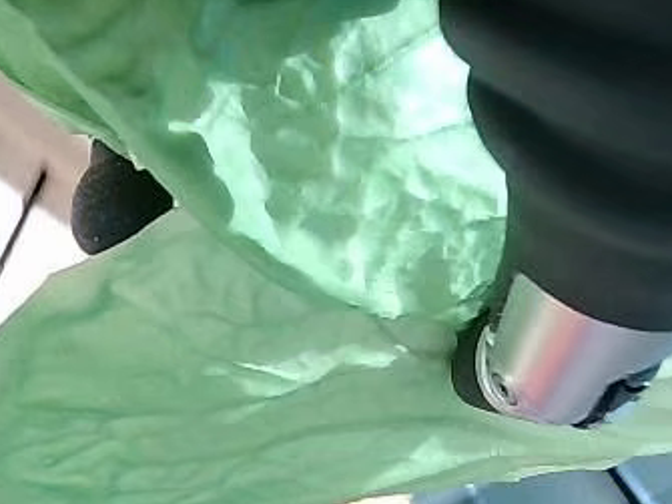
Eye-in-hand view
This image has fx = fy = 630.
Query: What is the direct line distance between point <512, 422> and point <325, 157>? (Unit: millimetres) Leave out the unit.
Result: 61
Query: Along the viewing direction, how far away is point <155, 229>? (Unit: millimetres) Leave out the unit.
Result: 105
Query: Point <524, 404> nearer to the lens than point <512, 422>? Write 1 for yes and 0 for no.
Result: 1
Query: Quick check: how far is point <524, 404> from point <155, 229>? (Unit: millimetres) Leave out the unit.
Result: 65
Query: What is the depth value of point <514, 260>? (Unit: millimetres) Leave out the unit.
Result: 81
